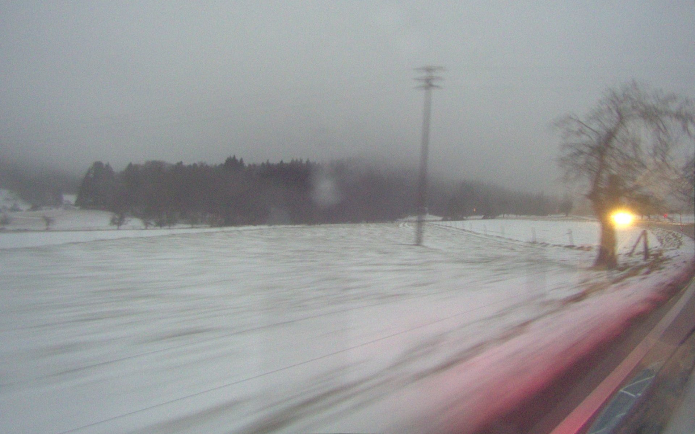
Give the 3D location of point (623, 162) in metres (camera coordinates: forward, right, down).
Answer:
(14.57, 11.36, -1.97)

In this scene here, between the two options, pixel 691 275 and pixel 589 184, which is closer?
pixel 691 275

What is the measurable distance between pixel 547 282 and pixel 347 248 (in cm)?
1423

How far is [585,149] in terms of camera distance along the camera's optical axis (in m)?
17.8

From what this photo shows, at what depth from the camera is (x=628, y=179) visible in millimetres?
13672

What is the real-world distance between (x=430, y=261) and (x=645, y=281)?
698cm

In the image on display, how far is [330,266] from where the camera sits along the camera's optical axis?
13.9m

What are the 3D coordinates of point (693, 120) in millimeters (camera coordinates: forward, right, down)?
(14057, 13708, -3463)

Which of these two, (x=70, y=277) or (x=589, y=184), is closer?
(x=70, y=277)

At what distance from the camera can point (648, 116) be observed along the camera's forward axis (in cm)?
1471

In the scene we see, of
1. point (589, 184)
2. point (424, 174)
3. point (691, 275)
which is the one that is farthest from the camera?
point (424, 174)

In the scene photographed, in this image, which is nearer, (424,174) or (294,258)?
(294,258)

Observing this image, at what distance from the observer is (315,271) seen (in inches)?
489

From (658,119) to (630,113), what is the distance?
157 centimetres

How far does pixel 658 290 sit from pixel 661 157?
32.6 feet

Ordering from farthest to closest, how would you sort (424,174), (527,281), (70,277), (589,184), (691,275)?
(424,174) → (589,184) → (70,277) → (691,275) → (527,281)

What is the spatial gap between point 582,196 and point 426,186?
1102 cm

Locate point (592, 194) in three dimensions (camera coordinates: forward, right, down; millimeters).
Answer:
(15530, 10787, -790)

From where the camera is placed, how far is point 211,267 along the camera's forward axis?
14151 millimetres

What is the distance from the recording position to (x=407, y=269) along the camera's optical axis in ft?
39.4

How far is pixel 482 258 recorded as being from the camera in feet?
53.7

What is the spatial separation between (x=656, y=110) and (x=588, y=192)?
4.34m

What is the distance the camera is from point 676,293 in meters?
7.70
